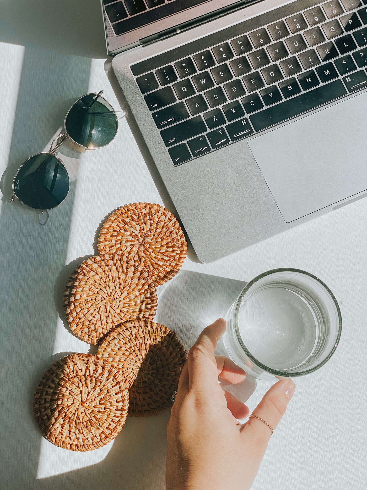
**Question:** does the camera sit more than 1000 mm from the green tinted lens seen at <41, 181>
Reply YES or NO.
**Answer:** NO

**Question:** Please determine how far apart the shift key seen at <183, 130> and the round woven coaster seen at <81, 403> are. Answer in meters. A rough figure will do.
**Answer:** 0.25 m

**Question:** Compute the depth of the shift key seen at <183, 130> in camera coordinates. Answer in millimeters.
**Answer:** 505 mm

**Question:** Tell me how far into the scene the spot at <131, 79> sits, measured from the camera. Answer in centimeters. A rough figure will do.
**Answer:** 50 cm

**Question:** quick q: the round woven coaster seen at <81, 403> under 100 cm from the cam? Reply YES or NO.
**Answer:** YES

